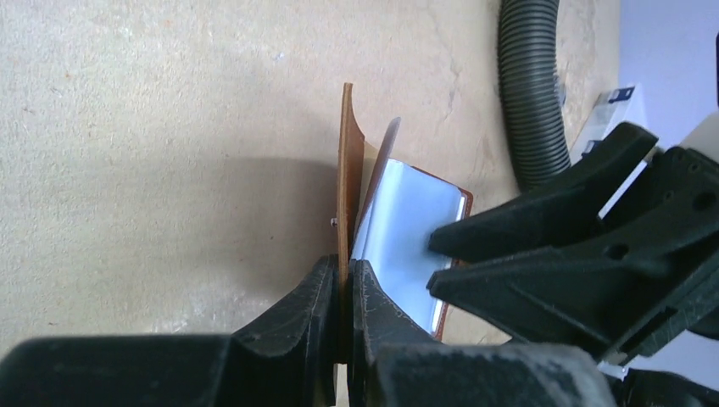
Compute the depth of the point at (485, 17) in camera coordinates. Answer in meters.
Around 0.318 m.
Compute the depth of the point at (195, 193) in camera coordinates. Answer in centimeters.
Around 16.9 cm.
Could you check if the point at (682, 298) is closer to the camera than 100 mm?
No.
